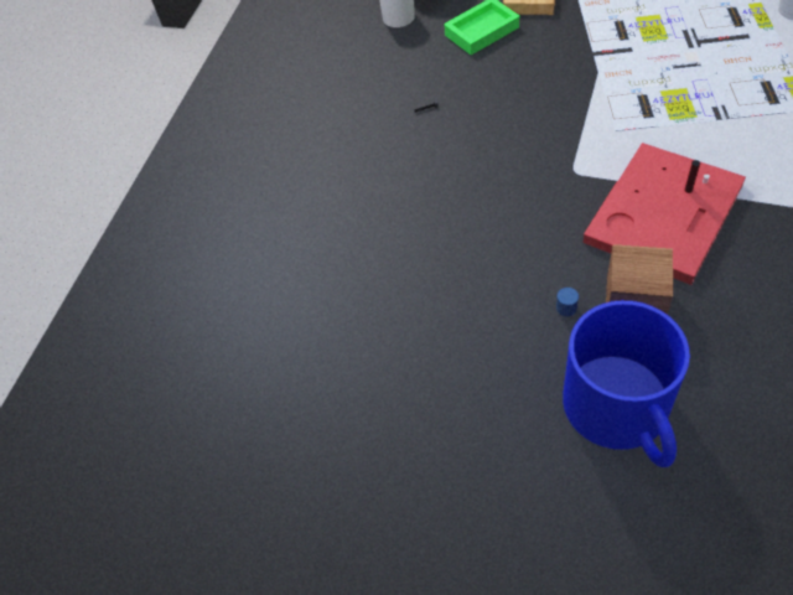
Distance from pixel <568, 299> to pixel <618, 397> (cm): 15.3 centimetres
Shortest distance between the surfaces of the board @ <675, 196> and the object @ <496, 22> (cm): 24.6 centimetres
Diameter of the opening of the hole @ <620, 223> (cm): 2.7 centimetres
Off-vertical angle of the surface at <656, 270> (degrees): 90 deg
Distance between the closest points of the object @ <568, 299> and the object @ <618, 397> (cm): 4.9 centimetres
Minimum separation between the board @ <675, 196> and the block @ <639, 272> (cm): 0.9 centimetres
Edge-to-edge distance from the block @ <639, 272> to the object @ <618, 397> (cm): 3.4 centimetres
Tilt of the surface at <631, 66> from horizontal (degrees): 0 deg
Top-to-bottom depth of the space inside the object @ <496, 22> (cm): 1.0 centimetres
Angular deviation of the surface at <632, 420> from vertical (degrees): 0 deg
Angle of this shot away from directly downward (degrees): 35 deg
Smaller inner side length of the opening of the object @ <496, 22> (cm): 3.9 centimetres
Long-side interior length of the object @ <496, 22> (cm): 6.3 centimetres
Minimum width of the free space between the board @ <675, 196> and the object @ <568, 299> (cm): 6.7 centimetres
